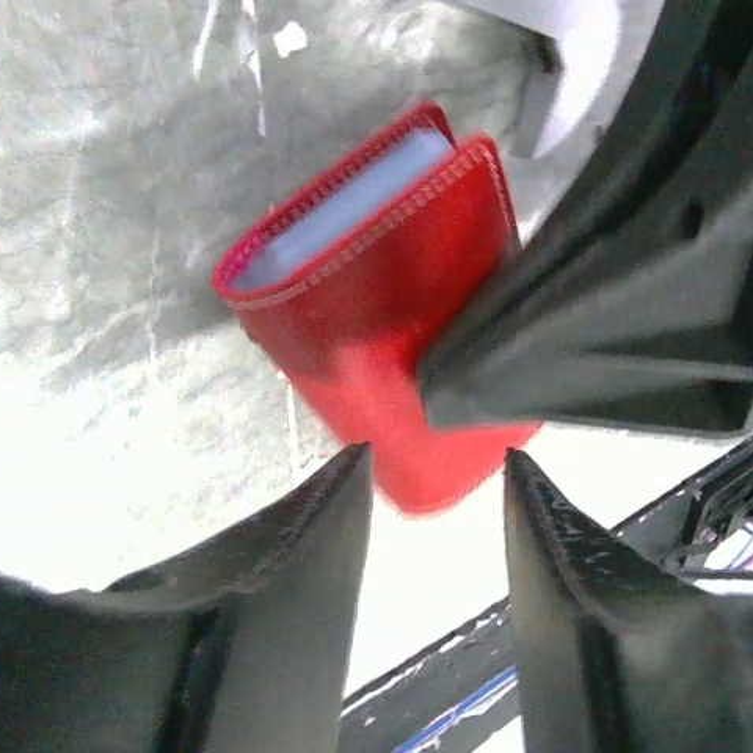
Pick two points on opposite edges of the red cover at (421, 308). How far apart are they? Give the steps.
Physical size ≈ 6.8 cm
Edges: (309, 404), (515, 229)
Size in pixels = √((515 - 309)² + (404 - 229)²) = 270 px
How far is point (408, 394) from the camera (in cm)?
17.8
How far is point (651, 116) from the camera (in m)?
0.14
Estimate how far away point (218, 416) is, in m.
0.18
